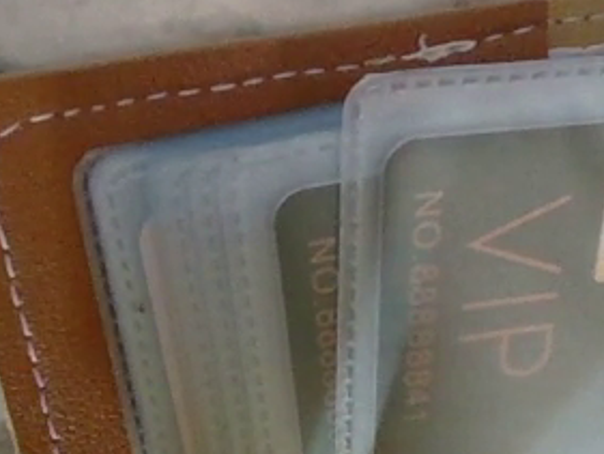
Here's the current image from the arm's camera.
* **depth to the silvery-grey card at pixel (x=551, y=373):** 87 millimeters
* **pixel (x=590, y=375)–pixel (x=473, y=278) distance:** 19 millimeters
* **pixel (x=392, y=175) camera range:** 77 millimeters
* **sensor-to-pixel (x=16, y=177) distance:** 73 millimeters
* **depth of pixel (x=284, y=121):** 76 millimeters
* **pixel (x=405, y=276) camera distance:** 80 millimeters
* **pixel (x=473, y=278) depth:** 82 millimeters
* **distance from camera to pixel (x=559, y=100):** 77 millimeters
